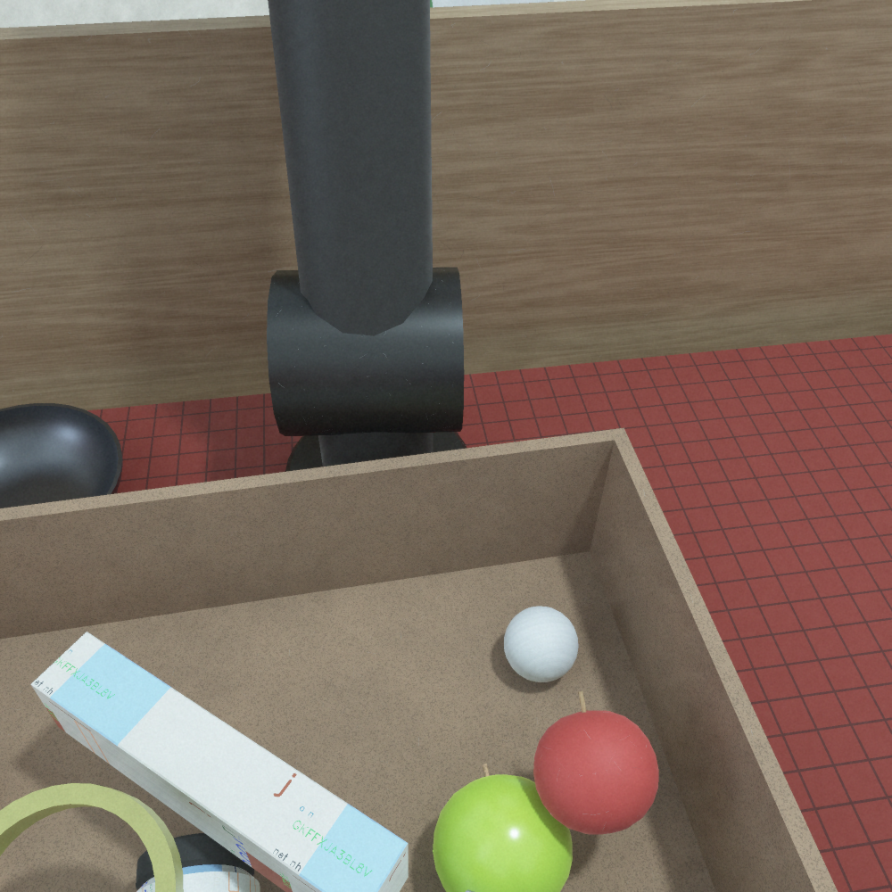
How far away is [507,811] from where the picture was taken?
41.4 cm

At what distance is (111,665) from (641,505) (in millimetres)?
302

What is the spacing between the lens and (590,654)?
1.814ft

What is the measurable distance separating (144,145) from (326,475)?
0.284m

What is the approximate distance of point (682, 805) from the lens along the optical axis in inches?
19.16

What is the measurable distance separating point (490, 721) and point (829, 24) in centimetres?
54.0

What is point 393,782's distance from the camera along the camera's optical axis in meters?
0.494

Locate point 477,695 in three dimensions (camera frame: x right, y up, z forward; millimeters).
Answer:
(20, -158, 532)

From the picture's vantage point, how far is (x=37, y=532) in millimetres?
490

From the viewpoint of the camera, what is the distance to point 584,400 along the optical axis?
2.374ft

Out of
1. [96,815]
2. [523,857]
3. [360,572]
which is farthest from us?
[360,572]

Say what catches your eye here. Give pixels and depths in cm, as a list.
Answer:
- box (218, 776): 39.0 cm

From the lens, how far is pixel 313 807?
382 millimetres

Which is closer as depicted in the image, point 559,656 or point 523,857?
point 523,857

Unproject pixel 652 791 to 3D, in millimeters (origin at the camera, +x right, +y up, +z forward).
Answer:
(99, -165, 401)

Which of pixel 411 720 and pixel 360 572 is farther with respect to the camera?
pixel 360 572

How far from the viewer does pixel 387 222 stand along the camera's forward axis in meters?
0.455

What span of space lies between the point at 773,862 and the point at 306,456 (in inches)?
15.65
